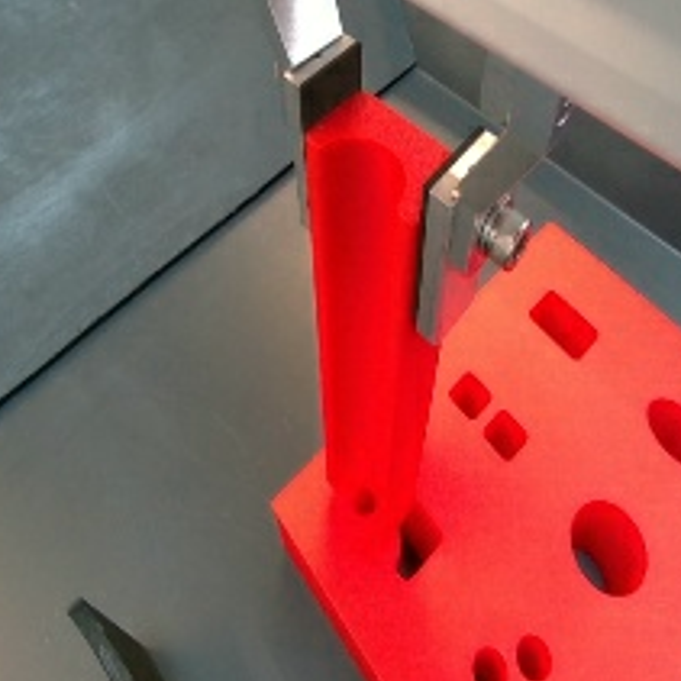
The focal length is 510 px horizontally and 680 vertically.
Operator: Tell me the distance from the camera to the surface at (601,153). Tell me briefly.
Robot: Looks like 39.1 cm.
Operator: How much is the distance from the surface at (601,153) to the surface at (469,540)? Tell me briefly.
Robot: About 28.0 cm apart.
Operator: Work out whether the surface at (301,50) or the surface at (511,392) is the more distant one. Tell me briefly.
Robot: The farther one is the surface at (511,392).
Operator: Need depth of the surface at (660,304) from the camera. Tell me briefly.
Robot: Maybe 35.3 cm.
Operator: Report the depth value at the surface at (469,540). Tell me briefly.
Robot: It's about 23.7 cm away.
